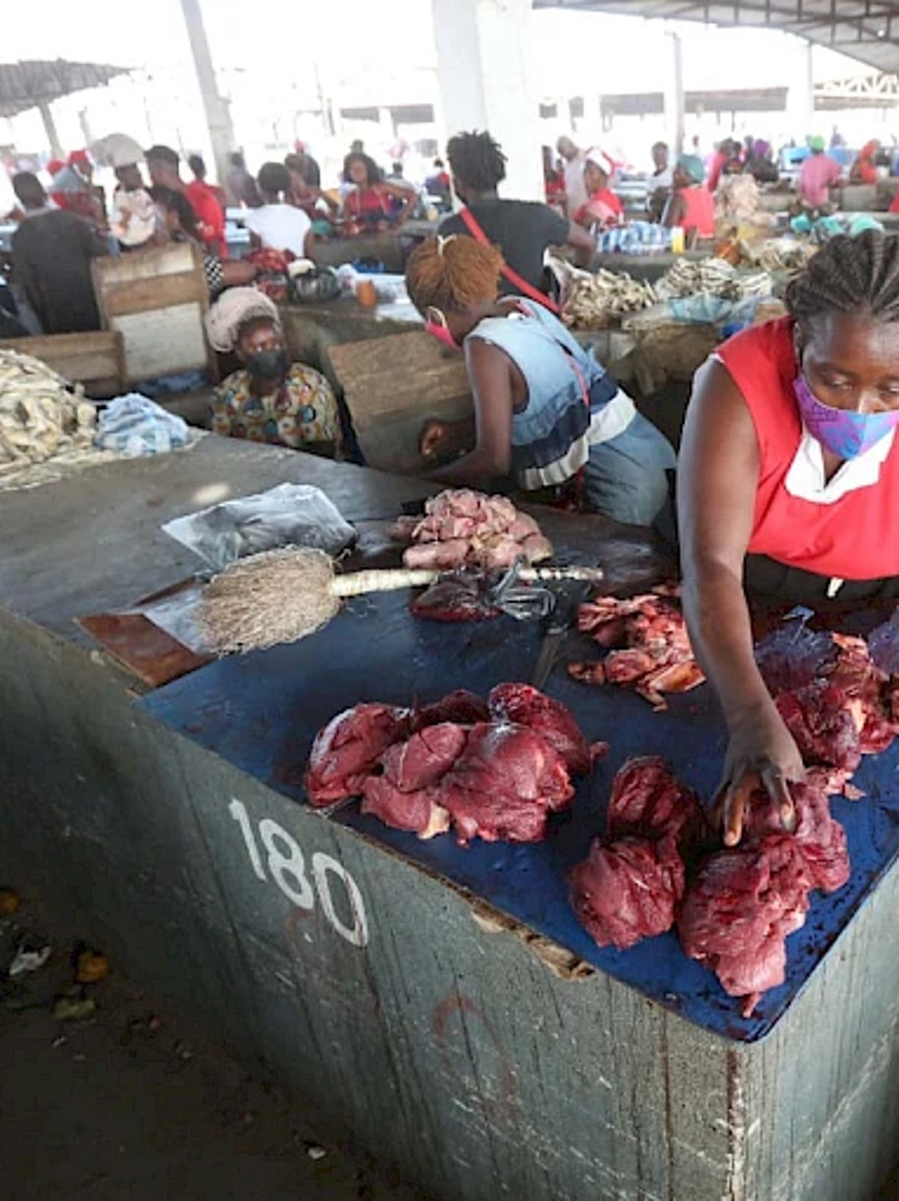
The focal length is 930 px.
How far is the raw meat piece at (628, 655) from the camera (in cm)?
199.6
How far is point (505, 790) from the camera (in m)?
1.543
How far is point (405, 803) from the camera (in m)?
1.555
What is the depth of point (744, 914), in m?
1.286
